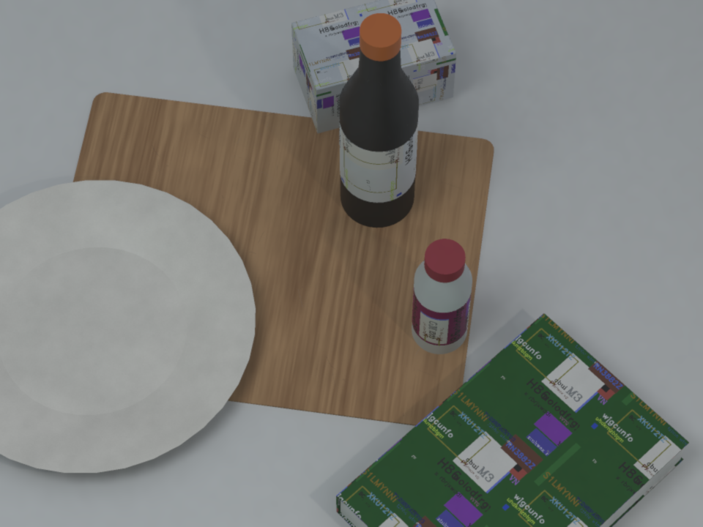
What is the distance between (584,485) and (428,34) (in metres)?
0.396

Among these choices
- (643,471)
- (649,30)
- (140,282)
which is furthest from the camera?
(649,30)

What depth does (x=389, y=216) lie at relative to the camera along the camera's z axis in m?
1.688

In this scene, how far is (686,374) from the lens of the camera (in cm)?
163.9

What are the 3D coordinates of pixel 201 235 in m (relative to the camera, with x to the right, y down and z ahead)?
(-0.119, -0.022, 1.680)

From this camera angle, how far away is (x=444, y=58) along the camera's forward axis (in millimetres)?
1706

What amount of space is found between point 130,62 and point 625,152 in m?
0.420

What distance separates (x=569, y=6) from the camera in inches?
71.17

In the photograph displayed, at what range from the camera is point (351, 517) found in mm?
1570

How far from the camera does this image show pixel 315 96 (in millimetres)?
1697

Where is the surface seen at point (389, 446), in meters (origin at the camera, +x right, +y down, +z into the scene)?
(0.029, 0.139, 1.610)

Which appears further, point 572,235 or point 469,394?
point 572,235

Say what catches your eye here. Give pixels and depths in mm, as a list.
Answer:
- plate [115,325]: 1654 mm

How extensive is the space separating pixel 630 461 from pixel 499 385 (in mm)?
113

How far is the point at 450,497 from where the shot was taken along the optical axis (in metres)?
1.555

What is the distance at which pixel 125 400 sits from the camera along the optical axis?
1622 millimetres

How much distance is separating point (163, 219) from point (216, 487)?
23.0cm

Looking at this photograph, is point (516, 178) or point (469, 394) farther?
point (516, 178)
